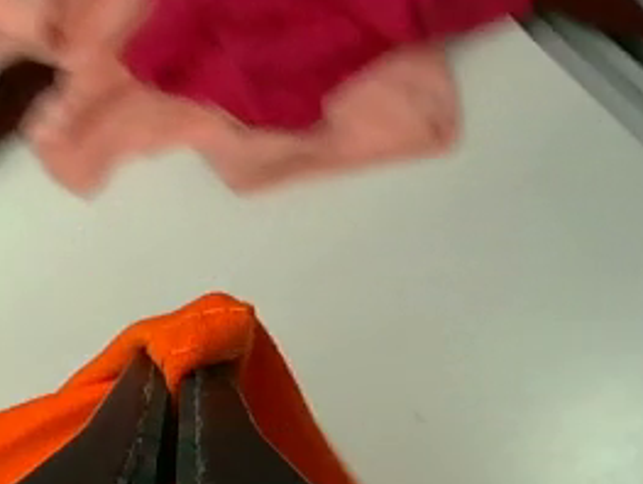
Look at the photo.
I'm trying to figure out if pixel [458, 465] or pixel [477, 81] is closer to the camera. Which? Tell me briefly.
Pixel [458, 465] sits closer.

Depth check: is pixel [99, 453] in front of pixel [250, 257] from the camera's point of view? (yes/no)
yes

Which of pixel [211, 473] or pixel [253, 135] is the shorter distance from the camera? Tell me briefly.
Should be pixel [211, 473].

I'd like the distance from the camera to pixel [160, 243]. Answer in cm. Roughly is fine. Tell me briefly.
It's about 64 centimeters away.

